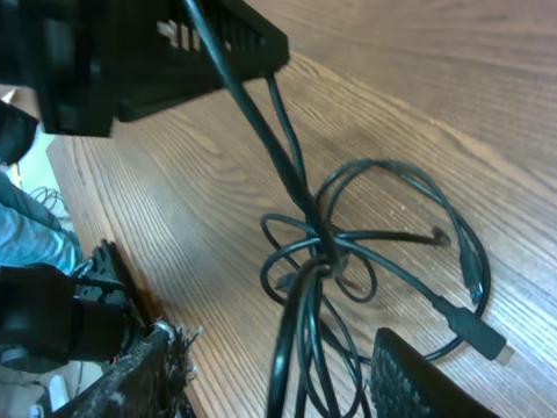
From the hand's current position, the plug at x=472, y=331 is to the right.
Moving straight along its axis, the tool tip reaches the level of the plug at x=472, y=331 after 138 mm.
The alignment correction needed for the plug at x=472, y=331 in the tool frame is 136 mm right and 123 mm down.
